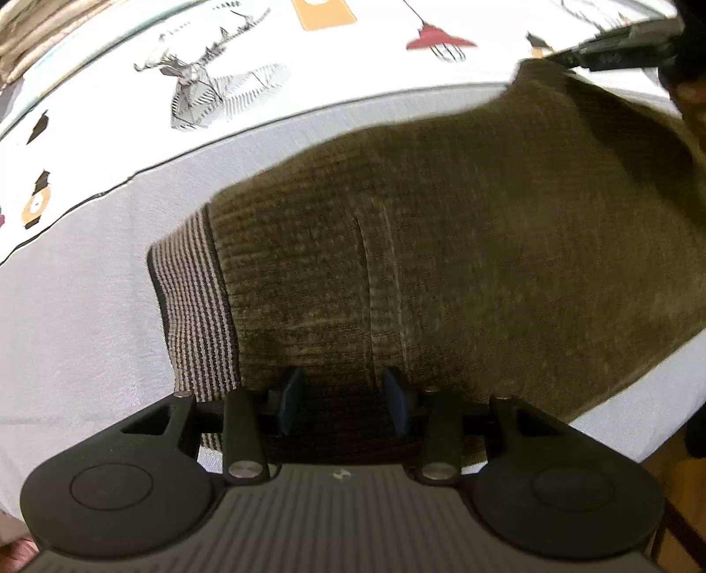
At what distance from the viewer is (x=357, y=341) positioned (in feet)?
0.489

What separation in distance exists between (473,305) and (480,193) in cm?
6.2

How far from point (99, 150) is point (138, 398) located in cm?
25.6

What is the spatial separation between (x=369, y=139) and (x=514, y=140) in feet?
0.306

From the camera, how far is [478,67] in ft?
0.778

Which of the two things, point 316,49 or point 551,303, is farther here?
point 316,49

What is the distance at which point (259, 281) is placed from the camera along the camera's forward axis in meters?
0.147

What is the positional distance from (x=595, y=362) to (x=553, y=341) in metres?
0.040

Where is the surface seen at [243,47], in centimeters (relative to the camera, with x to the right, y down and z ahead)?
(-10.6, -25.8, 26.1)

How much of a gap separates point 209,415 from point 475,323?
0.126 meters

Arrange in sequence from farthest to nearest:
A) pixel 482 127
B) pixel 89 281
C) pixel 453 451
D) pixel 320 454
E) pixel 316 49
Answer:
pixel 316 49, pixel 89 281, pixel 482 127, pixel 320 454, pixel 453 451

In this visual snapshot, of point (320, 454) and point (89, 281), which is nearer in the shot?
point (320, 454)

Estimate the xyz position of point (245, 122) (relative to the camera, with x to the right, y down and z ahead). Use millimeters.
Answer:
(-82, -141, 235)

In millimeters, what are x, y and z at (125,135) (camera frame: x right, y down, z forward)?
(-222, -160, 247)

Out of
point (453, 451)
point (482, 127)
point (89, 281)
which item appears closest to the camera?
point (453, 451)

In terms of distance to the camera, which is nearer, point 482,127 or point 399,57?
point 482,127

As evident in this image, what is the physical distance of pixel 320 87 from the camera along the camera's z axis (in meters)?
0.239

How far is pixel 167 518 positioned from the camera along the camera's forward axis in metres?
0.041

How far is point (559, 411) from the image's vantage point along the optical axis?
0.149 metres

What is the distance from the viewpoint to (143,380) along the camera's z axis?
0.197 metres

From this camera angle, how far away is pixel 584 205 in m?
0.164

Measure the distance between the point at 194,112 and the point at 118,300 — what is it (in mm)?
179

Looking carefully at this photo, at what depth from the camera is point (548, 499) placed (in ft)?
0.146
